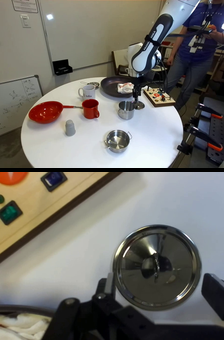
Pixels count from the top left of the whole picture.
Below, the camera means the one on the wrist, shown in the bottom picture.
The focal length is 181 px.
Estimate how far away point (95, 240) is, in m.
0.206
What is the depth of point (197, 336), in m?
0.089
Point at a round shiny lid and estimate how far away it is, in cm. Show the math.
Pixel: (179, 281)
Edges: (148, 225), (165, 309)
Size in pixels = √((165 - 148)² + (309 - 225)²) = 86 px
Physical size ≈ 9.5 cm
Depth = focal length · physical size / size in pixels = 181 · 9.5 / 86 = 20.0 cm
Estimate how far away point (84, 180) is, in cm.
17.4
